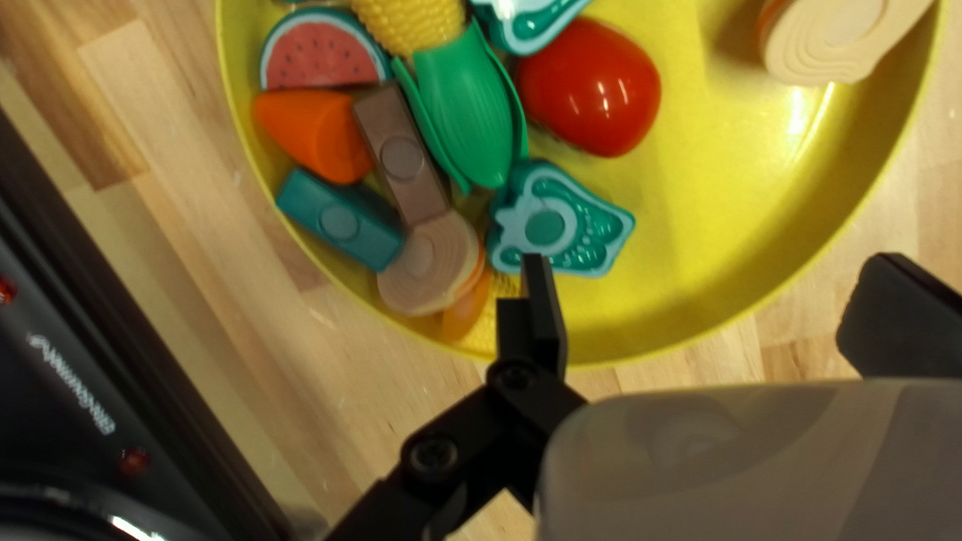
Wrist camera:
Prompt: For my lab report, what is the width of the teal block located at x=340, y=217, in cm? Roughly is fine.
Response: 3 centimetres

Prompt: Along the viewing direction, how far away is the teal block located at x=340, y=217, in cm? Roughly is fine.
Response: 22 centimetres

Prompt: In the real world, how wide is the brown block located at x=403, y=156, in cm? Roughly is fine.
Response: 2 centimetres

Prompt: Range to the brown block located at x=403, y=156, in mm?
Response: 203 millimetres

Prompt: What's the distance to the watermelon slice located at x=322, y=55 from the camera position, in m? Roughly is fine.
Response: 0.19 metres

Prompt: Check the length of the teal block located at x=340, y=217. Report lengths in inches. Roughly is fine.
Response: 2 inches

